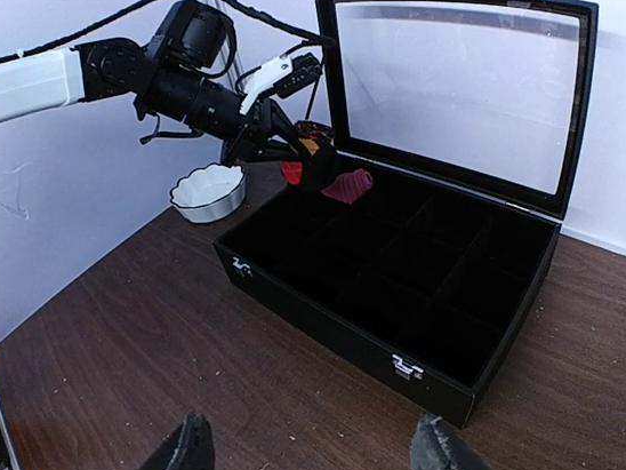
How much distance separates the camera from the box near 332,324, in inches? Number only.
14.3
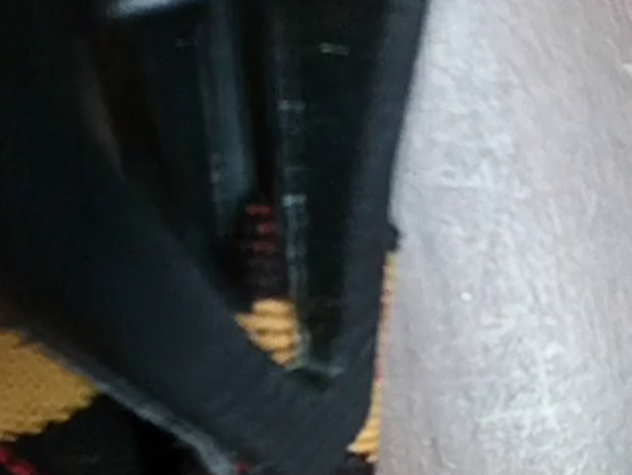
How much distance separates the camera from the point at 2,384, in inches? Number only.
3.1
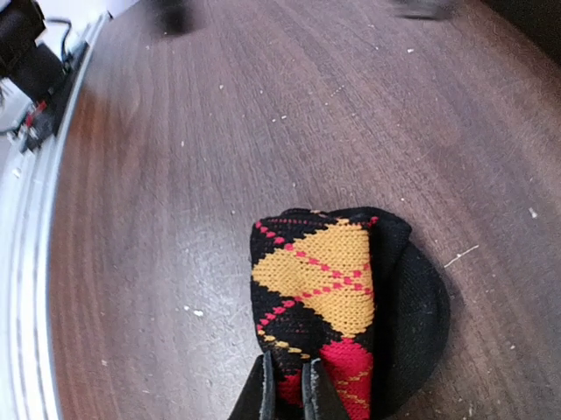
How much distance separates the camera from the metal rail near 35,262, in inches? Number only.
6.8
